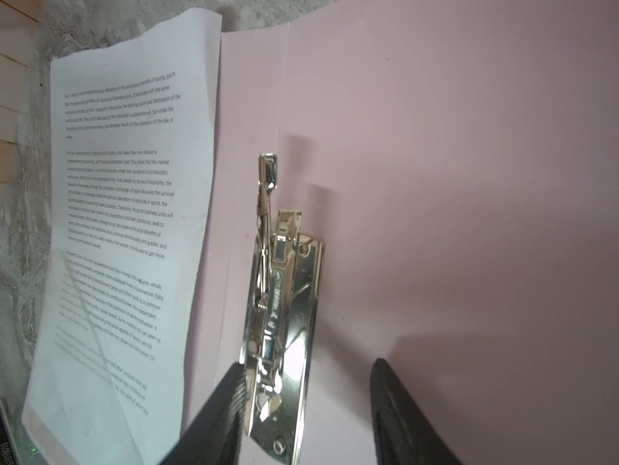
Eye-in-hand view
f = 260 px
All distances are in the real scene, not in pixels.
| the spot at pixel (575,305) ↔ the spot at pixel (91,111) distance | 31.4 centimetres |
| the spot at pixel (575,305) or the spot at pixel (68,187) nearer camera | The spot at pixel (575,305) |
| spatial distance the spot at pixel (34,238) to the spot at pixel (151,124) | 26.2 centimetres |
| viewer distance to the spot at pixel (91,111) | 21.1 centimetres |
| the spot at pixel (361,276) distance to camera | 10.7 centimetres |
